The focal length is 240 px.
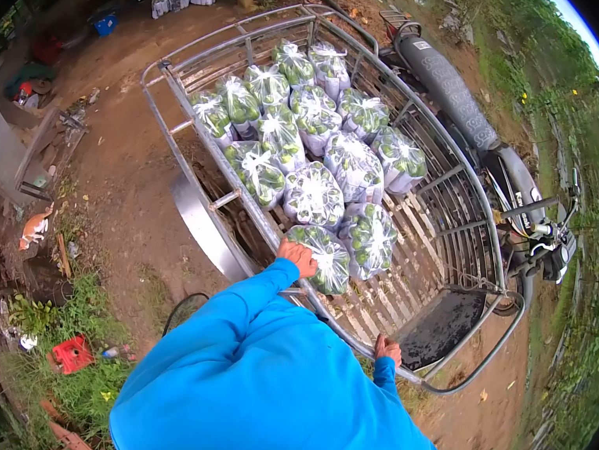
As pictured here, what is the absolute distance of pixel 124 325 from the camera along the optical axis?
1.215 metres

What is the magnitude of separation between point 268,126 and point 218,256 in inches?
20.64

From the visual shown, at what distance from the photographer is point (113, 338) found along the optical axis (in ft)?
3.865

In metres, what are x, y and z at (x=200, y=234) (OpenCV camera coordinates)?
(-0.329, 0.030, 0.751)

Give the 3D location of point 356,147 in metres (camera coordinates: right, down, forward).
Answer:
(0.249, -0.333, 0.982)

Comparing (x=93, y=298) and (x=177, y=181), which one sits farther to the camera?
(x=93, y=298)

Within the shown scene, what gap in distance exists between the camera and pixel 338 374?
257 mm

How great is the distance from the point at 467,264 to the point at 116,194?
7.059 ft

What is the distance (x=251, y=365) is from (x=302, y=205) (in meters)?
0.730

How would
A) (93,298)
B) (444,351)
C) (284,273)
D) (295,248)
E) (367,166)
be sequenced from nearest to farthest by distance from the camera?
(284,273) < (295,248) < (444,351) < (367,166) < (93,298)

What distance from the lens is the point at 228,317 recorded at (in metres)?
0.371

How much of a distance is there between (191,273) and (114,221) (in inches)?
27.76

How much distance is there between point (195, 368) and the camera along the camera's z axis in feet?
0.569

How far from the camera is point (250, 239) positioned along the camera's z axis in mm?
1130

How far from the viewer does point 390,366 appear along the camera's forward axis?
21.42 inches

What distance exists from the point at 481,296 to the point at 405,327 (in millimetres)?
416

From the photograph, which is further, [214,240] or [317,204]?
[317,204]

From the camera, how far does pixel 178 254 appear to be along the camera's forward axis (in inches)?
51.59

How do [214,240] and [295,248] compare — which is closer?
[295,248]

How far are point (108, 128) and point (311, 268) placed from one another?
6.346 feet

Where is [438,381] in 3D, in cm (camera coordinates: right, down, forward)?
(114.5, 121.9, 137.9)

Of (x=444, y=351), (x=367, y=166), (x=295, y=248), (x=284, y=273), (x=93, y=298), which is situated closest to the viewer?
(x=284, y=273)

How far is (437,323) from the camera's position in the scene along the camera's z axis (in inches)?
35.02
